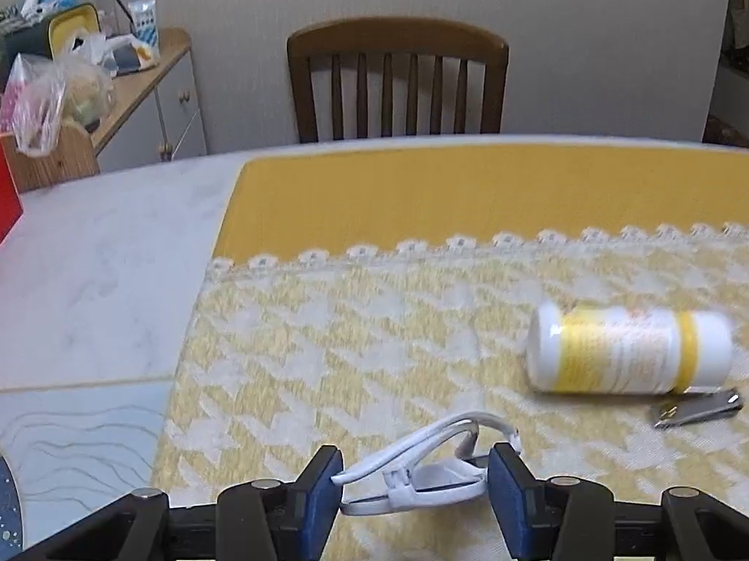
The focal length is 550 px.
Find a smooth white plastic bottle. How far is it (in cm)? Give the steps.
Pixel: (580, 349)
Edges: (626, 393), (632, 310)
Apparent span = sqrt((632 - 626)^2 + (393 - 310)^2) = 83 px
True span: about 4.1 cm
Distance = focal length * true span / apparent span = 550 * 4.1 / 83 = 27.2 cm
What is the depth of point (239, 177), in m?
0.469
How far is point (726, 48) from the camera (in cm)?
240.2
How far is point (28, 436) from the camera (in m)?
0.253
